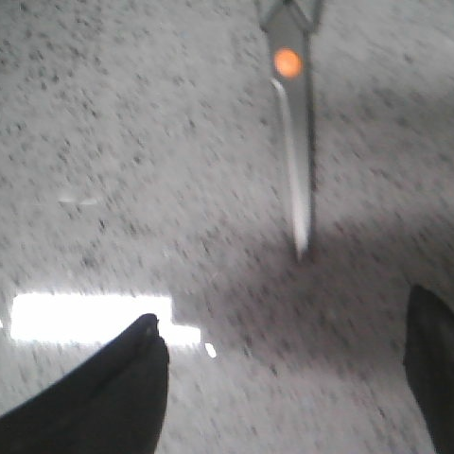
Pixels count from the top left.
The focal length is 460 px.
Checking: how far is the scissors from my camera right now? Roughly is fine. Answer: I'd say 20 cm.
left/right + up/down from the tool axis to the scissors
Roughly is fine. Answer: Needs 0 cm left and 8 cm up to point at the scissors.
